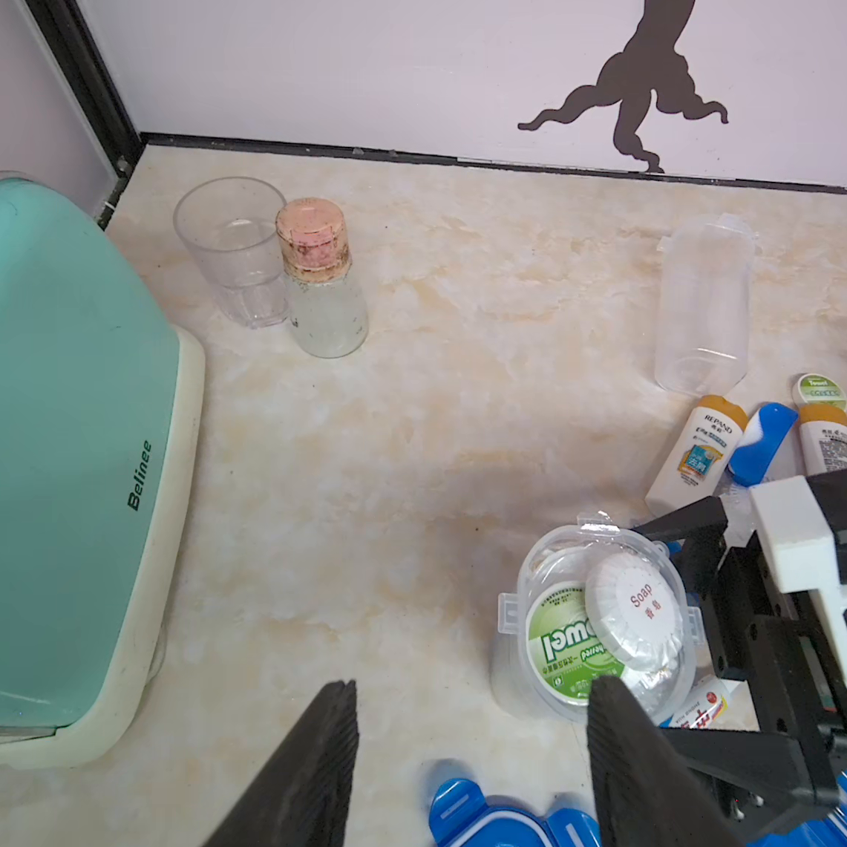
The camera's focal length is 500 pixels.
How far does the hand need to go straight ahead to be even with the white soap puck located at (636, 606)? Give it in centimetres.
Approximately 9.3 cm.
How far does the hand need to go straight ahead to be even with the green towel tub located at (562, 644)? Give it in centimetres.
Approximately 8.6 cm.
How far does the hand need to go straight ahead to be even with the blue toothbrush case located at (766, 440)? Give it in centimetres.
Approximately 30.9 cm.
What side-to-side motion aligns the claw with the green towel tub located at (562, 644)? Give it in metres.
Around 0.040 m right.
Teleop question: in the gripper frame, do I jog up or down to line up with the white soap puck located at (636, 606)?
It's down.
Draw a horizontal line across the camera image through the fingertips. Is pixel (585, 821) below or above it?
Pixel (585, 821) appears below the fingertips in the camera image.
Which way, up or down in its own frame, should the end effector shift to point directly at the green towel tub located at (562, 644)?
The gripper should go down.
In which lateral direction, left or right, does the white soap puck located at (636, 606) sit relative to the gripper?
I'm going with right.
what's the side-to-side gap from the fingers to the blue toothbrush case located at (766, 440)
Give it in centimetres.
Probably 25.3 cm right.
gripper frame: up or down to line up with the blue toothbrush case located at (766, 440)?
Move down.
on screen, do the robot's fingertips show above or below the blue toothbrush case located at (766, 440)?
The robot's fingertips appear below the blue toothbrush case located at (766, 440) in the camera image.
